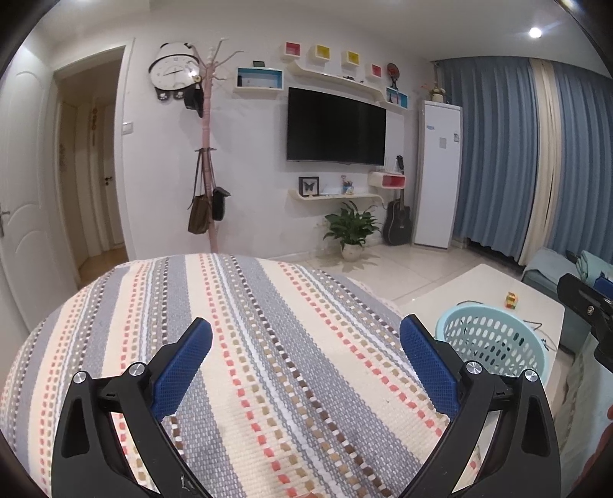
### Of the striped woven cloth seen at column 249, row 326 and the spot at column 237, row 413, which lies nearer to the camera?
the spot at column 237, row 413

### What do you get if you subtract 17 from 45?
Subtracting 17 from 45 gives 28.

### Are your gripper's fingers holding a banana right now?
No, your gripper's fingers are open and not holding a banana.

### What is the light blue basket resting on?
The light blue basket is resting on a white table.

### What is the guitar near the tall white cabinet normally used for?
A guitar is normally used for playing music.

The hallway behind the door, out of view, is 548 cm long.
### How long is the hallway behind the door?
The hallway behind the door is 548 cm long.

